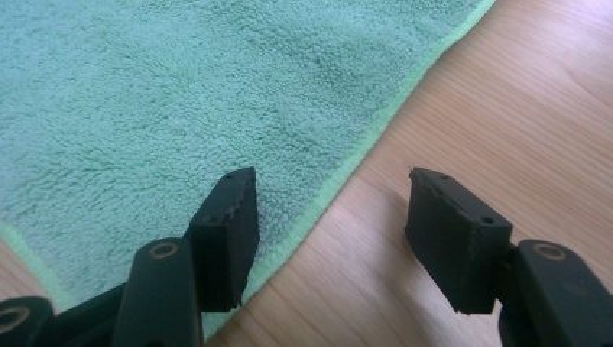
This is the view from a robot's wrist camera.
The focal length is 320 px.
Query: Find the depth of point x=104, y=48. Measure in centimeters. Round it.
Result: Somewhere near 13 centimeters.
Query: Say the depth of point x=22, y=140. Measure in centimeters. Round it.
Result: It's 11 centimeters away.
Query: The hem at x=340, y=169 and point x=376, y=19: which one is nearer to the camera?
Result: The hem at x=340, y=169.
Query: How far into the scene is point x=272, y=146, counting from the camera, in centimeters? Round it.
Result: I'd say 10 centimeters.
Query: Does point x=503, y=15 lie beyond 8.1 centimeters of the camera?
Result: Yes
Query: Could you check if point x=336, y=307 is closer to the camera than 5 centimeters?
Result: No
